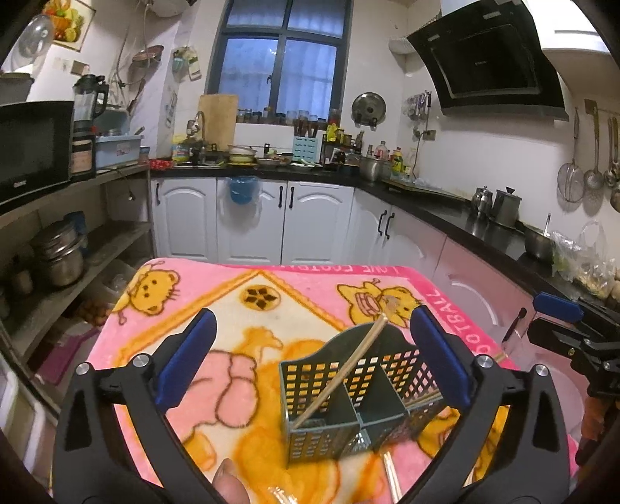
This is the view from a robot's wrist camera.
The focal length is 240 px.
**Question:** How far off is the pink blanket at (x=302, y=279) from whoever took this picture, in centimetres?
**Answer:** I'd estimate 58.6 cm.

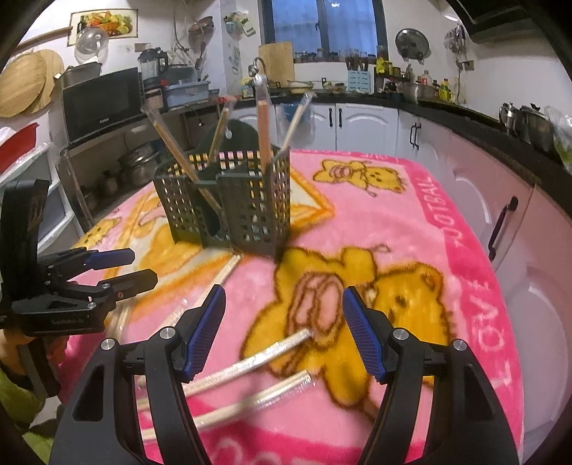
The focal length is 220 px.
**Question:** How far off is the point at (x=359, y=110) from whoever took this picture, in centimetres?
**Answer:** I'd estimate 116.1 cm.

